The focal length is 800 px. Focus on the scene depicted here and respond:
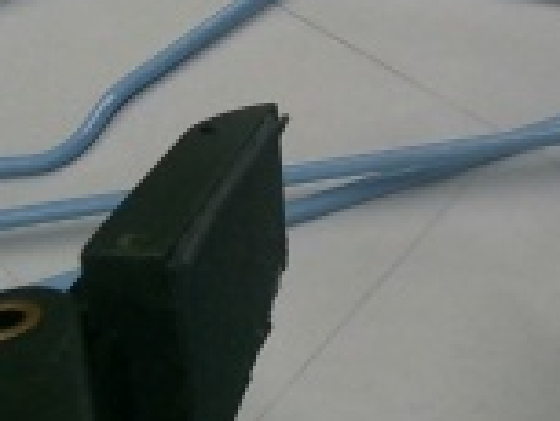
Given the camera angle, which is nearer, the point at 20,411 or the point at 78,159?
the point at 20,411

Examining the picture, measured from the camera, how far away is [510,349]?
0.15m

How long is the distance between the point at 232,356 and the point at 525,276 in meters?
0.09

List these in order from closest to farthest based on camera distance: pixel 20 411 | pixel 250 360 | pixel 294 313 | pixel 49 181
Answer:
pixel 20 411 → pixel 250 360 → pixel 294 313 → pixel 49 181

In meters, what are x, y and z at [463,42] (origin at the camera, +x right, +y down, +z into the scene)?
(0.045, -0.042, 0.191)

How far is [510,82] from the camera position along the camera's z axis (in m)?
0.18

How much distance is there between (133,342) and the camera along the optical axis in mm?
75

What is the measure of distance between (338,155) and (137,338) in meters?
0.12

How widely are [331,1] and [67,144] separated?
0.07 m

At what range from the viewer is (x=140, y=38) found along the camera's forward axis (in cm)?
22.6

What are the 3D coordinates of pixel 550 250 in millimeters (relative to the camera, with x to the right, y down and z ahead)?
(55, 9, 157)

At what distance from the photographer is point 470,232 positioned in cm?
16.5

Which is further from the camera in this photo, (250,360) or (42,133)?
(42,133)

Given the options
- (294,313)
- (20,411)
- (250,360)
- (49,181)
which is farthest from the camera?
(49,181)

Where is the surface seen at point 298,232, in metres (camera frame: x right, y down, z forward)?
(0.005, 0.005, 0.178)

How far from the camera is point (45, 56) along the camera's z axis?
0.762 feet

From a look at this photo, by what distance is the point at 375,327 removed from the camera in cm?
16.1

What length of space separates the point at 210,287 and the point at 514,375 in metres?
0.09

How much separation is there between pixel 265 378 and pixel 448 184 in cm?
5.5

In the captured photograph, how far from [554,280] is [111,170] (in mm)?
109

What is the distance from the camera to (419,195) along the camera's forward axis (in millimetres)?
173

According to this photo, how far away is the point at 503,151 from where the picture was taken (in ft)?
0.56
